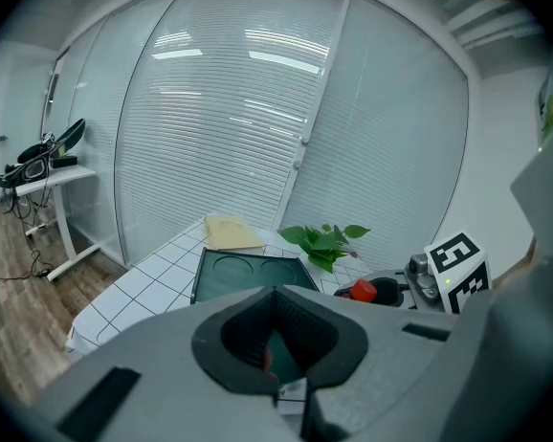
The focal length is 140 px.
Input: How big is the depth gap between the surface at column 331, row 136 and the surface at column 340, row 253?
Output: The surface at column 331, row 136 sits deeper in the scene than the surface at column 340, row 253, by 18.2 cm.
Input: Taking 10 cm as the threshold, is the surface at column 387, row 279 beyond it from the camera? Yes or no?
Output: yes
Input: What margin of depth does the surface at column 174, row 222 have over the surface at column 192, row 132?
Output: The camera's distance to the surface at column 174, row 222 is greater than its distance to the surface at column 192, row 132 by 16.7 cm.
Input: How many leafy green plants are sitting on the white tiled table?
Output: One
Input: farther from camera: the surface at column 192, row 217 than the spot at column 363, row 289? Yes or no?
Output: yes
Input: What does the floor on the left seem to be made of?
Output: Wood or wood-look planks
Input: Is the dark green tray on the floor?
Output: No, the dark green tray is on the table.
